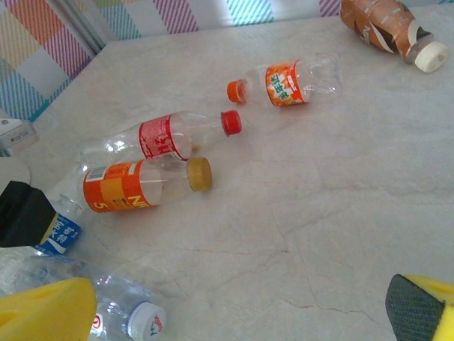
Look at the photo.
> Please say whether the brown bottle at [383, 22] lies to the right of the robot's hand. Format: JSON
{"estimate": true}
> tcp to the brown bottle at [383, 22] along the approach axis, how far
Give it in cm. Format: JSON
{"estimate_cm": 35}
